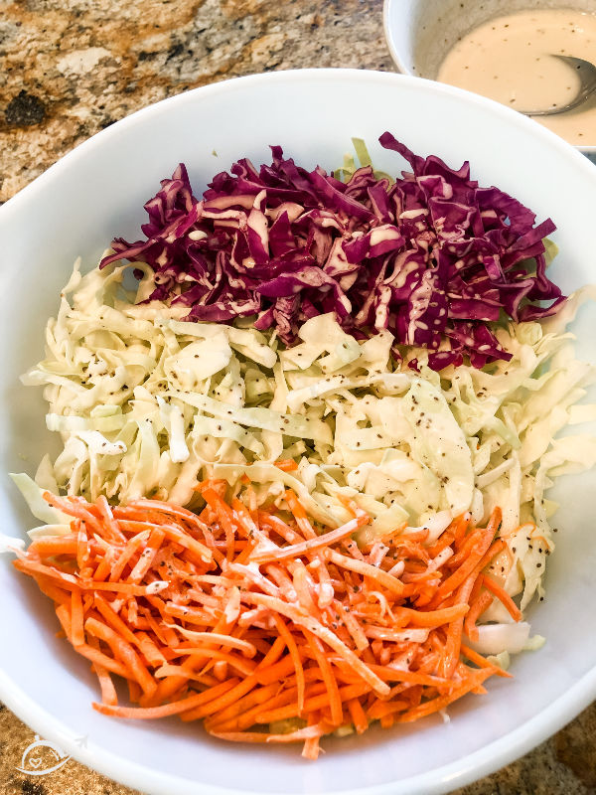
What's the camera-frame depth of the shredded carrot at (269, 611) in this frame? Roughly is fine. roughly 35cm
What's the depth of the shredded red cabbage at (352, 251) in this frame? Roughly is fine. roughly 40cm
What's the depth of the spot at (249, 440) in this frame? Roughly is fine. roughly 40cm
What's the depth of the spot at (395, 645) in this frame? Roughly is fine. roughly 35cm
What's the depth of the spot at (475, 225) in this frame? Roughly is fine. roughly 40cm
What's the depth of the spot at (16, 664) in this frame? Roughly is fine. roughly 34cm
